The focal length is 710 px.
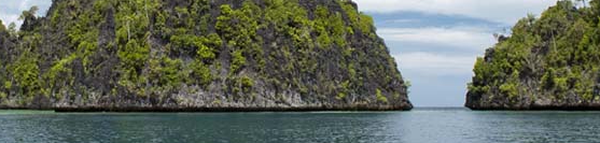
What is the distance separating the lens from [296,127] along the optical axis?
2387 inches

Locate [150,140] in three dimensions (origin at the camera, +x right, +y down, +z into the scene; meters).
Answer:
(-9.16, 4.23, 43.01)

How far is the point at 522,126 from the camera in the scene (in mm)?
64260

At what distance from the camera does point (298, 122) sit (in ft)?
237

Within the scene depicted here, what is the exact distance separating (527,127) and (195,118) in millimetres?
35150

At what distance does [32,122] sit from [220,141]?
3390 centimetres

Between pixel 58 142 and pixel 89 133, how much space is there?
8.48 meters

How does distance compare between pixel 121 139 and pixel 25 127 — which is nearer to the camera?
pixel 121 139

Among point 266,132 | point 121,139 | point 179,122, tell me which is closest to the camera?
point 121,139

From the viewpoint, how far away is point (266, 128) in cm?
5838

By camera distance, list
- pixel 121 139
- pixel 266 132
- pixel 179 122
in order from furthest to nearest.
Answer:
pixel 179 122 → pixel 266 132 → pixel 121 139

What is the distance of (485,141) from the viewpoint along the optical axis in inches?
1755

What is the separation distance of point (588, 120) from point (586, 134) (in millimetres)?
25561

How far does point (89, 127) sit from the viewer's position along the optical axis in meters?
58.4

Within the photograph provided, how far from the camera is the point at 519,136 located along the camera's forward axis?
49891mm

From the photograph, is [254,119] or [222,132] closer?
[222,132]

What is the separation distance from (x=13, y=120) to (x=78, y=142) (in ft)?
113

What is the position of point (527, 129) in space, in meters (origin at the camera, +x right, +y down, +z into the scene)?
(17.83, 4.57, 58.40)

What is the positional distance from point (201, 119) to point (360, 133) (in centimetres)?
2826

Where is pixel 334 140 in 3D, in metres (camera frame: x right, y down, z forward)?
(2.09, 4.27, 44.69)

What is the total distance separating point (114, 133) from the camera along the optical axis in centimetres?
4936

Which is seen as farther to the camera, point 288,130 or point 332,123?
point 332,123

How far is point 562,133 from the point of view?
5184cm
